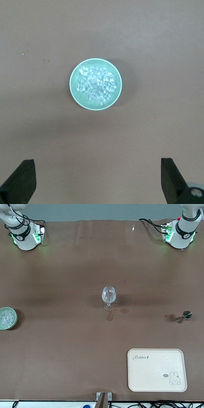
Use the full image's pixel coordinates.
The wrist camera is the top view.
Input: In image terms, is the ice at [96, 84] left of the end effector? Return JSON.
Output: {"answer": true}
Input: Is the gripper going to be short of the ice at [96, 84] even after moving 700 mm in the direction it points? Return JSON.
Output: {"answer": false}
